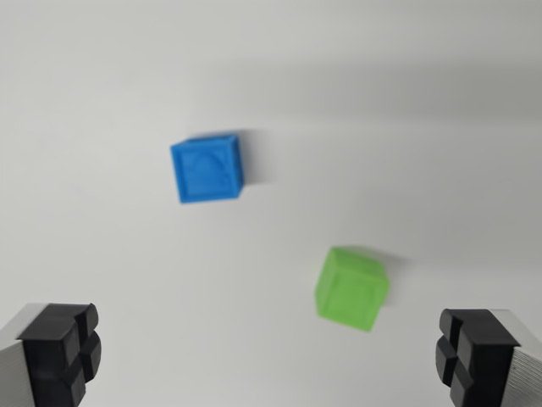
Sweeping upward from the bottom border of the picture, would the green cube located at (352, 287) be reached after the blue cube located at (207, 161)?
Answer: no
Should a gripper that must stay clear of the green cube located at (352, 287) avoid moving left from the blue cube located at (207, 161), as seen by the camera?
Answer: no
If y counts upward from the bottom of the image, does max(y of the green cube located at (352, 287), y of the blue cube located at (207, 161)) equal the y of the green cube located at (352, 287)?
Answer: no
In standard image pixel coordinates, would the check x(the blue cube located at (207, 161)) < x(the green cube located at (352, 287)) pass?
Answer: yes
